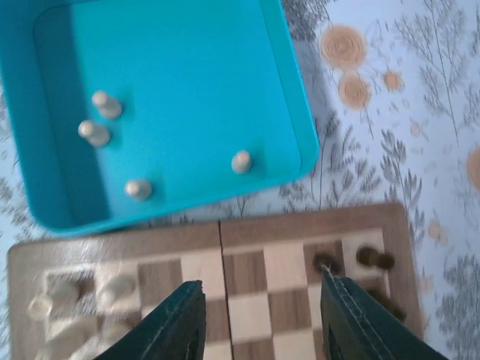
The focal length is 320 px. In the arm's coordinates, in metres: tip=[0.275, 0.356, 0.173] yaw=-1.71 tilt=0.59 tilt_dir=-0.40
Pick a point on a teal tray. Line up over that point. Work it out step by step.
Teal tray: pixel (190, 58)
Where the gripper would land: (239, 254)
Error right in the image ~ -0.041 m
Error up in the image ~ 0.157 m
Image right, in the arm's axes = (cos(yaw), sin(yaw)) = (cos(-1.71), sin(-1.71)) = (-0.139, -0.990)
Image up, in the arm's axes = (-sin(yaw), cos(yaw)) = (0.990, -0.139)
Move = error right * image right + error up * image up = -0.041 * (-0.139, -0.990) + 0.157 * (0.990, -0.139) = (0.161, 0.019) m
Target = tip + move = (0.275, 0.356) + (0.161, 0.019) = (0.436, 0.375) m
Length of the move = sqrt(0.161**2 + 0.019**2) = 0.162 m
Already lined up (within 0.02 m)? 0.162 >= 0.02, so no
